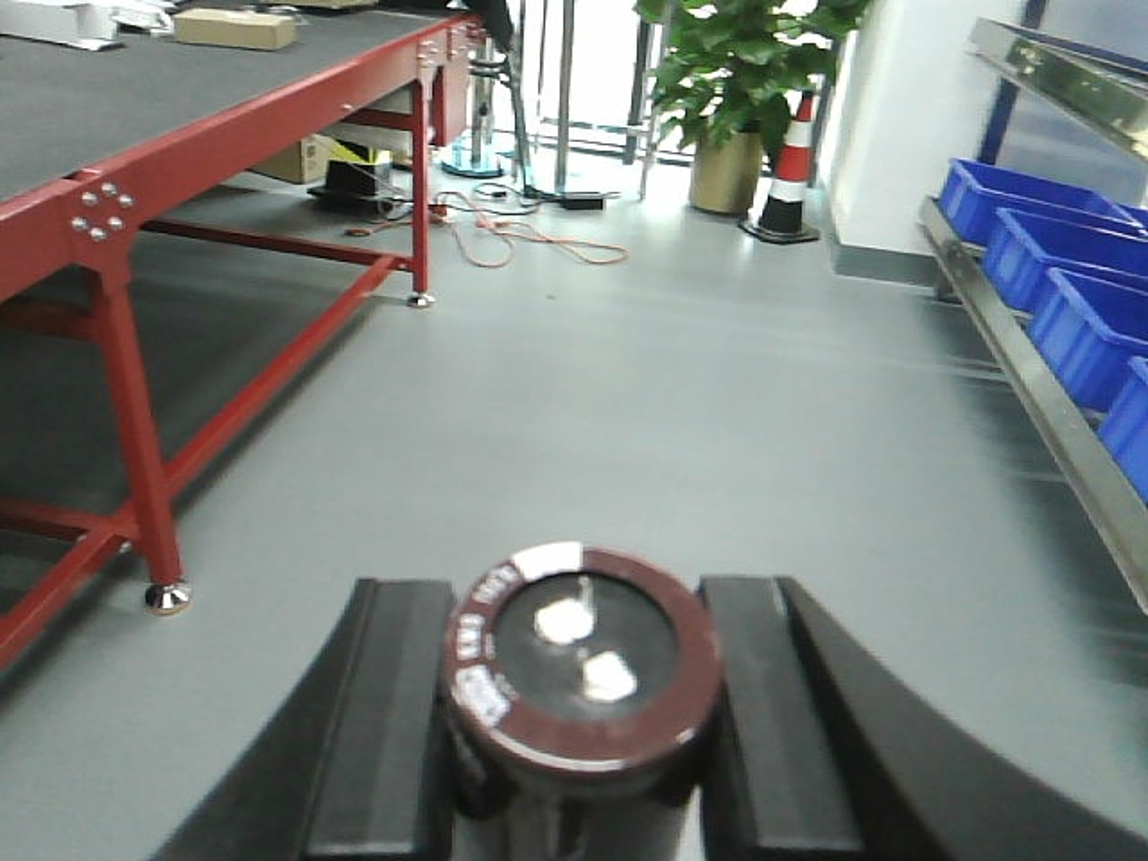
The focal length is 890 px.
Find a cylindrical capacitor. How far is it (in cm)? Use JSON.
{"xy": [583, 668], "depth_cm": 9.5}
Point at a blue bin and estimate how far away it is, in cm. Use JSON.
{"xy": [1089, 327], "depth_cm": 172.0}
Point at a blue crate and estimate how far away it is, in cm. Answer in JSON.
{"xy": [978, 189], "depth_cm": 241.5}
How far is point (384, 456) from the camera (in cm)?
199.4
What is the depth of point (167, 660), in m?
1.47
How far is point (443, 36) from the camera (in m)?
2.45
